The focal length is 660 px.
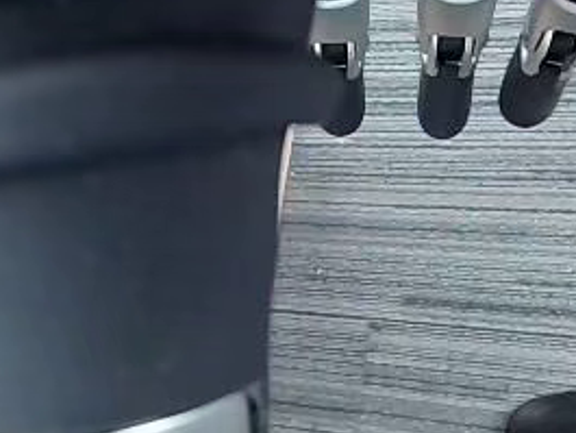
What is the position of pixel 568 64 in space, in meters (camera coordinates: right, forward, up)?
(0.069, 0.158, 0.037)

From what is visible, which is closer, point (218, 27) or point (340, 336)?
point (218, 27)

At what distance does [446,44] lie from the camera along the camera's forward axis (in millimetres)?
175

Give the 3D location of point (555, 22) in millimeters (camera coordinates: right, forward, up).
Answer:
(60, 145, 43)

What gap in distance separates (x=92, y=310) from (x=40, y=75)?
0.019m

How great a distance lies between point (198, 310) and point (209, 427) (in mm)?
12

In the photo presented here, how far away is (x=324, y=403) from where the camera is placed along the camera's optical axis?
633 mm

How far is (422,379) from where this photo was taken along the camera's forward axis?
602 mm

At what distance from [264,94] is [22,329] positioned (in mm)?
28

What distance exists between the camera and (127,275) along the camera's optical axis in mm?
54

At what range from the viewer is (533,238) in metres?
0.600

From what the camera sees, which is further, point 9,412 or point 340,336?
point 340,336

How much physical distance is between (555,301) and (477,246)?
0.090 m

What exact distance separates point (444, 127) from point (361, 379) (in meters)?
0.450

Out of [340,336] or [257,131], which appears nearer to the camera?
[257,131]

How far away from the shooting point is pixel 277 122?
0.194 feet

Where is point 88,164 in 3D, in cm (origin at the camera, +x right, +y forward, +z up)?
(-1.5, 5.0, 0.4)

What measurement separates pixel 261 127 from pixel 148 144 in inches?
0.43

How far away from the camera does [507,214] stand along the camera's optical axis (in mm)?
617

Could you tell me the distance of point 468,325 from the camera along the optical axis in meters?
0.600

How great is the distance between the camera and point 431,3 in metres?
0.155
